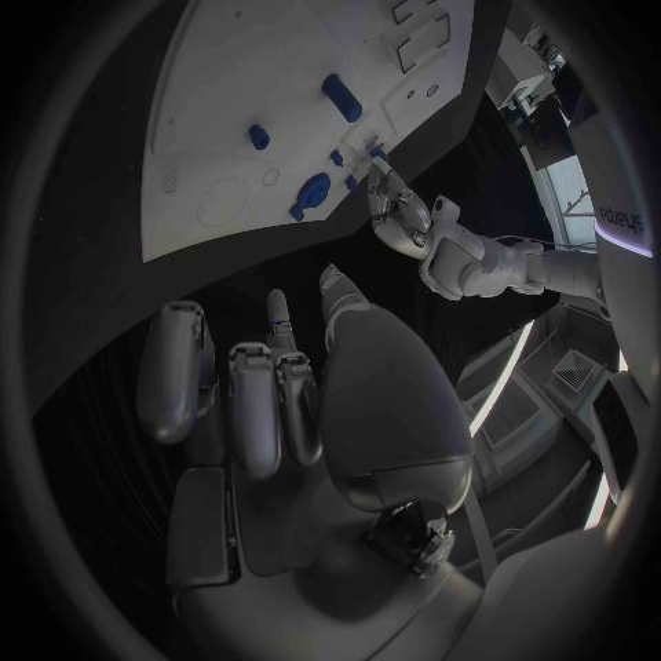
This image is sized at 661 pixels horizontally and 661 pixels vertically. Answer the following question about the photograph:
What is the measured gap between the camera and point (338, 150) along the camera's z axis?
218mm

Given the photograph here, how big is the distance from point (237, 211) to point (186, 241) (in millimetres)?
70

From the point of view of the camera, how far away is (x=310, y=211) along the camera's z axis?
346 millimetres

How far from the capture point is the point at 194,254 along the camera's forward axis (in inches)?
8.23

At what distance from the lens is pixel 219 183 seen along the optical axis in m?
0.145

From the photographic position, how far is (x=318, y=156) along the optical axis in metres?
0.209

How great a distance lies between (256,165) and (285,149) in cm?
3.5

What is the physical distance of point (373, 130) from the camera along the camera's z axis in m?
0.204

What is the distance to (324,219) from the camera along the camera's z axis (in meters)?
0.443

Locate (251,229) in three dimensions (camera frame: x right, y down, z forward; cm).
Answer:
(-11.6, -12.6, 25.8)

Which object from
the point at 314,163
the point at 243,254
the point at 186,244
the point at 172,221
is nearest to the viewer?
the point at 172,221

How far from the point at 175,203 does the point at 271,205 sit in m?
0.146

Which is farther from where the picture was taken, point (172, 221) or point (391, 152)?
point (391, 152)

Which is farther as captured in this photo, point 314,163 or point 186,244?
point 314,163

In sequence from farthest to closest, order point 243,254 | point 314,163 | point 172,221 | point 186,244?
point 243,254
point 314,163
point 186,244
point 172,221

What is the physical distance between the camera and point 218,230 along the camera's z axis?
0.662 feet

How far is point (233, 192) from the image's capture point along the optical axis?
168 mm

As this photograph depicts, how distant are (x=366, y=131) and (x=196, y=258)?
11.11 inches

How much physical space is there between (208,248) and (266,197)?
0.101 metres

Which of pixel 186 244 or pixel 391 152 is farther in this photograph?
pixel 391 152

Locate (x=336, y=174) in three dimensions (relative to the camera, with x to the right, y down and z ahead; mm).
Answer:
(19, -218, 279)

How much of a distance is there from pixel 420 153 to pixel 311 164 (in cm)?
40.8

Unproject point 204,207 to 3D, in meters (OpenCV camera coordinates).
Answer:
(-0.128, -0.104, 0.154)
